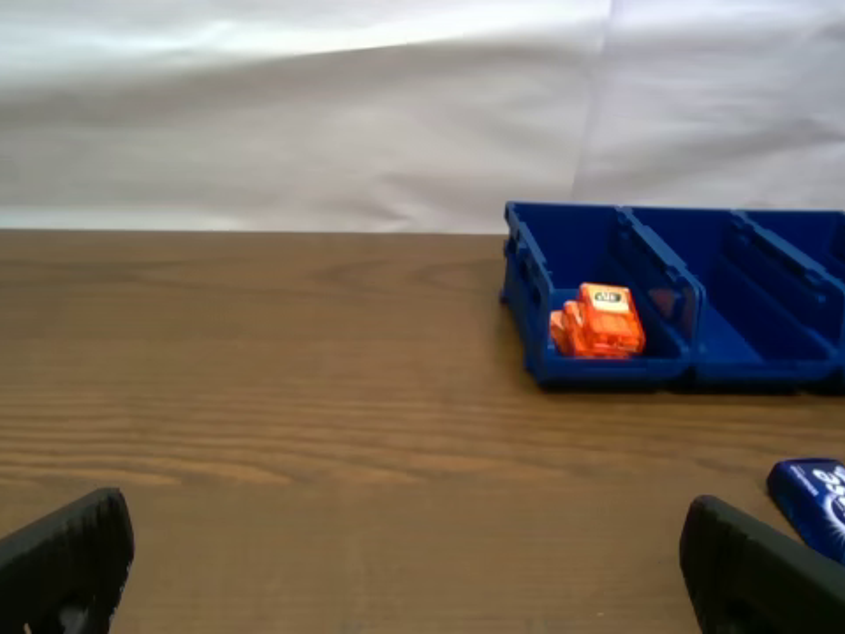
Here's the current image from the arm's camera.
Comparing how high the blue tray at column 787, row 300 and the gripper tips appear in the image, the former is higher.
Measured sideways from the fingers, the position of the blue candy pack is 21 cm to the right.
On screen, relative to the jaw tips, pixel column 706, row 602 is lower.
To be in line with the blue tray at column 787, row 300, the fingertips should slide 27 cm to the right.
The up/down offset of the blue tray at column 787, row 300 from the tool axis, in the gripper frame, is 10 cm down.
